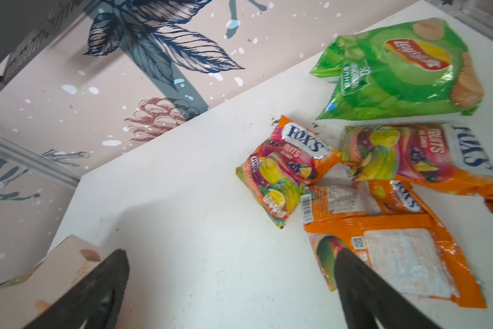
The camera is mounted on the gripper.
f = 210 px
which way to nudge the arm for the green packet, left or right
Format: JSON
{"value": "right"}

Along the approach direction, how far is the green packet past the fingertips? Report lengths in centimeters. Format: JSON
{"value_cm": 21}

